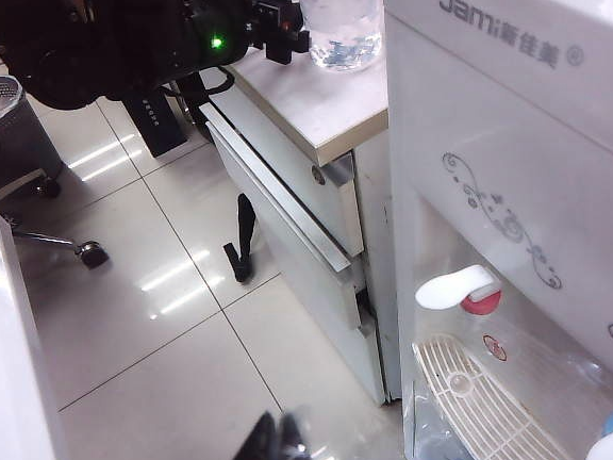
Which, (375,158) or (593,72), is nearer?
(593,72)

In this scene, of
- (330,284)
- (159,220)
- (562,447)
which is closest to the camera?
(562,447)

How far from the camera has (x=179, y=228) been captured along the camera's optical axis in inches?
57.01

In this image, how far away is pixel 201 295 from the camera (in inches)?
50.58

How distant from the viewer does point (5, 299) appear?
37.1cm

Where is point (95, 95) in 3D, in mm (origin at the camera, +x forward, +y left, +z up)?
(372, 159, 102)

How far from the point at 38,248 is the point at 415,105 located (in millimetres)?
1512

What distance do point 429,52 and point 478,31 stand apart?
0.117 ft

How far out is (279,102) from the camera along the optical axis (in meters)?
0.48

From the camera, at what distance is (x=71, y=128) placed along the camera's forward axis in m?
1.85

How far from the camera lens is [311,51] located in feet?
1.63

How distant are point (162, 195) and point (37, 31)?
124.5 cm

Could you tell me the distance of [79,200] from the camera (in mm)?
1595

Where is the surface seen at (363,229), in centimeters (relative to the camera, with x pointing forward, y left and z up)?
(54.4, -6.4, 0.1)

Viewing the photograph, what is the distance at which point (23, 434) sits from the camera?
0.30 m

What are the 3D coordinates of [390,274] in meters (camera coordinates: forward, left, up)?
(0.590, -0.103, -0.054)

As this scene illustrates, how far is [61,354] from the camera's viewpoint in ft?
4.09

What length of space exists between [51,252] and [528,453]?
1.43m

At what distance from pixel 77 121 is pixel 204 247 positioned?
892 mm

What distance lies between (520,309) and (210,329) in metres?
0.99

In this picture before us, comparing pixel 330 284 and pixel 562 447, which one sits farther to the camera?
pixel 330 284

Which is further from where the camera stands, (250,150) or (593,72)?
(250,150)

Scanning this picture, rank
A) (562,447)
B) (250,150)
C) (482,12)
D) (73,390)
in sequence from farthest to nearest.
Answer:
1. (73,390)
2. (250,150)
3. (562,447)
4. (482,12)
